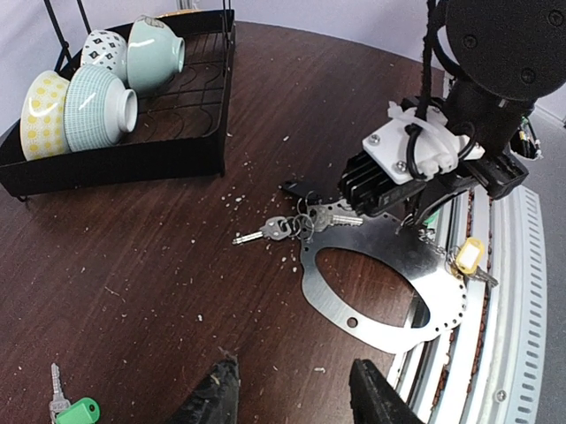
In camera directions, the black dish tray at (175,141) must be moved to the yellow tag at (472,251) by 27.6cm to the right, 9.7cm down and 2.1cm forward.
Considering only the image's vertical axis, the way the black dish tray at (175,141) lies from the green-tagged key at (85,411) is up.
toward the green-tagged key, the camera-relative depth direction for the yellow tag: closer
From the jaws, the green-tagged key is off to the left as seen in the photo.
